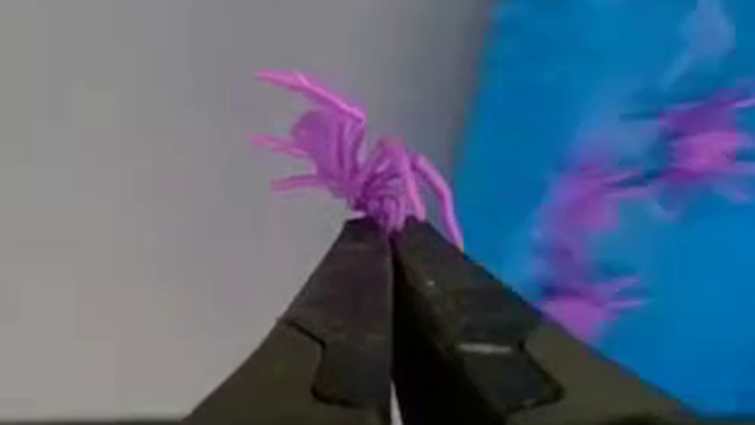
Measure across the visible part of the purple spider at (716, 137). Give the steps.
Real size ≈ 2.3 cm
Edges: (714, 92), (720, 189)
Size in the image = √((720 - 714)² + (189 - 92)²) = 97 px
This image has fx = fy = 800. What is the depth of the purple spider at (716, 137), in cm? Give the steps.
Depth = focal length × real size / size in the image = 800 × 2.3 / 97 = 19.0 cm
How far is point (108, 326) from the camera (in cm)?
17.0
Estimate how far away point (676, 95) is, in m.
0.172
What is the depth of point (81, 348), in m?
0.170
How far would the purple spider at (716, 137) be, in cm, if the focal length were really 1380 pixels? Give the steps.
Depth = focal length × real size / size in the image = 1380 × 2.3 / 97 = 32.7 cm
